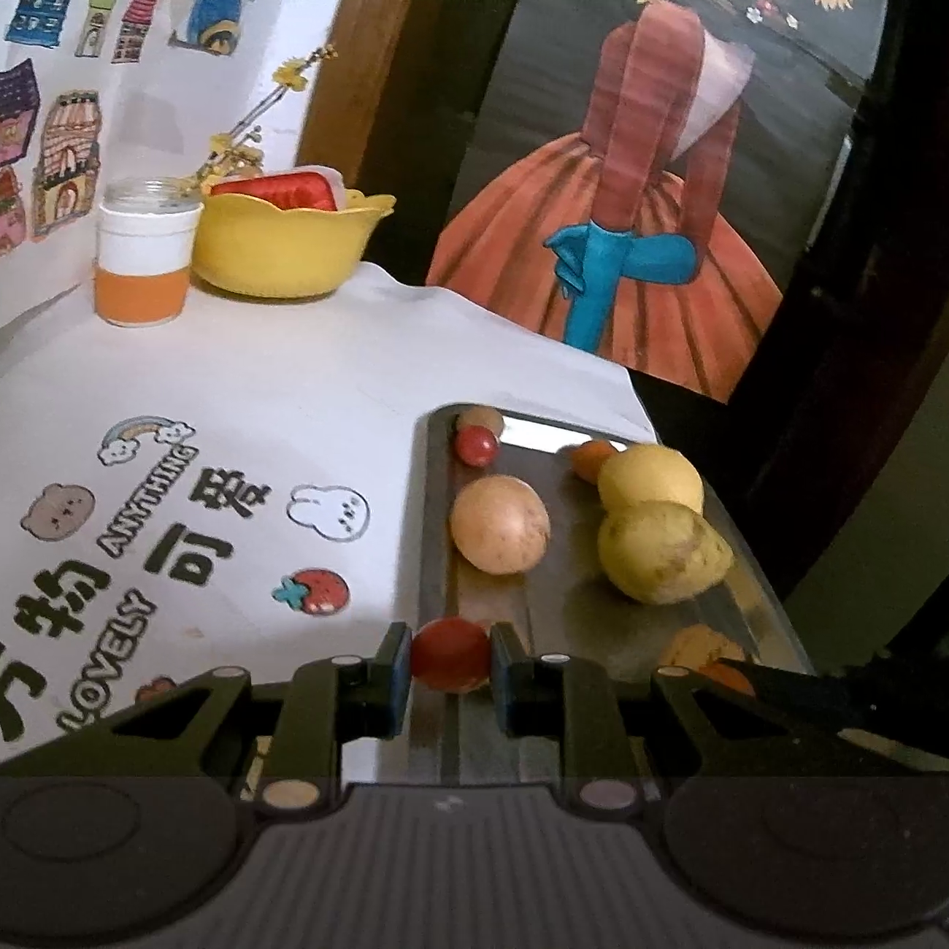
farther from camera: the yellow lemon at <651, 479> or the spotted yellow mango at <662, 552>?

Of the yellow lemon at <651, 479> and the spotted yellow mango at <662, 552>, the one farther from the camera is the yellow lemon.

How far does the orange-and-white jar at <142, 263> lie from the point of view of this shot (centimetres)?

The z-distance from the camera to the orange-and-white jar at <142, 263> is 32 cm.

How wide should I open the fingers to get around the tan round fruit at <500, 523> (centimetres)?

Width-wise, the tan round fruit at <500, 523> comes in at 5 cm.

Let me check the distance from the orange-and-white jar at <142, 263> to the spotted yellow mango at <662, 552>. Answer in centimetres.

A straight line from the orange-and-white jar at <142, 263> to the spotted yellow mango at <662, 552> would be 39 cm long.

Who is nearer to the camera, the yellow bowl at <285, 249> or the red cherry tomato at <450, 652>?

When the yellow bowl at <285, 249> and the red cherry tomato at <450, 652> are compared by distance to the camera, the closer is the red cherry tomato.

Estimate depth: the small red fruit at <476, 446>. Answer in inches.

Measured from the camera, the small red fruit at <476, 446> is 13 in away.

